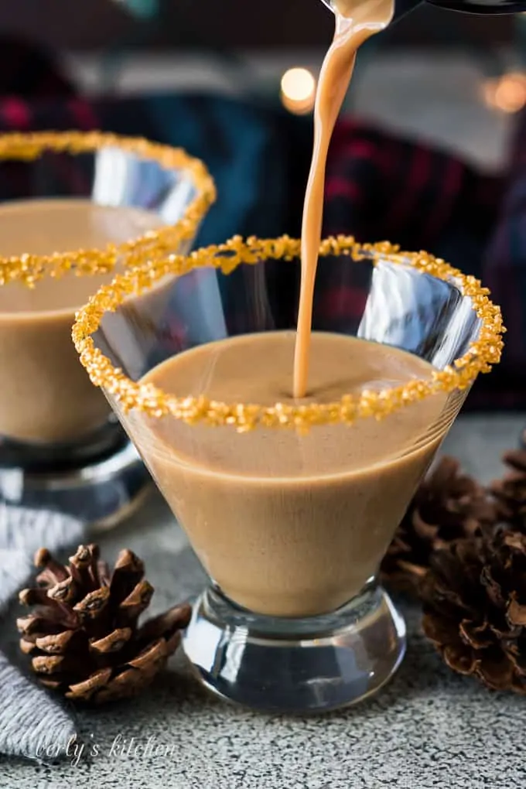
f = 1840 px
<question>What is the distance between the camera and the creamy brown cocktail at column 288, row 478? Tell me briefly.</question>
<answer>46.9 cm, roughly.</answer>
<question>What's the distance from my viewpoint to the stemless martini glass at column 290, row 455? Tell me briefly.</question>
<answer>Looks like 47.2 cm.</answer>
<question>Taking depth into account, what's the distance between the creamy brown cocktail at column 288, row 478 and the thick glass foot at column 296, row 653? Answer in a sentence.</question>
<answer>It's about 5.8 cm.</answer>
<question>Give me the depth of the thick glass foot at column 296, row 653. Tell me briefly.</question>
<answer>50.0 cm, roughly.</answer>
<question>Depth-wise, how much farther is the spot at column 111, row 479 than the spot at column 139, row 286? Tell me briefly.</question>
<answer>by 8.9 cm</answer>
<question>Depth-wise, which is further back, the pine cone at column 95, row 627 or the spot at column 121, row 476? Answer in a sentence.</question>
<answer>The spot at column 121, row 476 is the farther one.</answer>
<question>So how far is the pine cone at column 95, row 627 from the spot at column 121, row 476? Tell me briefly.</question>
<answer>Looks like 11.9 cm.</answer>
